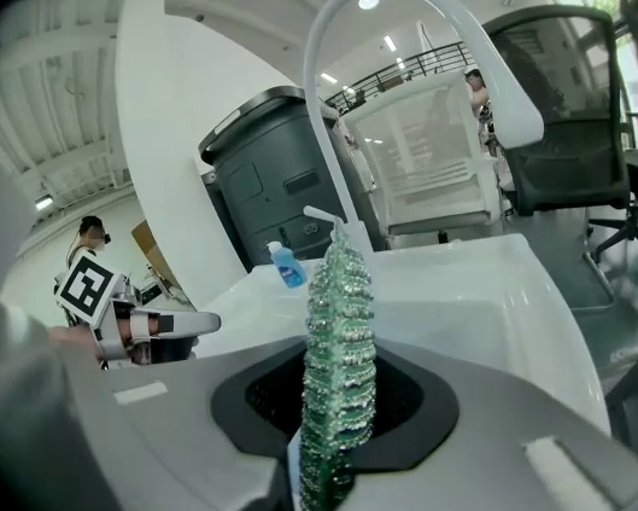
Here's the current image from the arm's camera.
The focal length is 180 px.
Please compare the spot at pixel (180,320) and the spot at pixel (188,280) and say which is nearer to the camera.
the spot at pixel (180,320)
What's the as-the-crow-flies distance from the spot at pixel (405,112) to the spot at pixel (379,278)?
22.4 inches
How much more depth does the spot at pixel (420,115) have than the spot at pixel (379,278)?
6.0 inches
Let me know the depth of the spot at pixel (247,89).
62.9 inches
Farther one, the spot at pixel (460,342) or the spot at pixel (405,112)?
the spot at pixel (405,112)
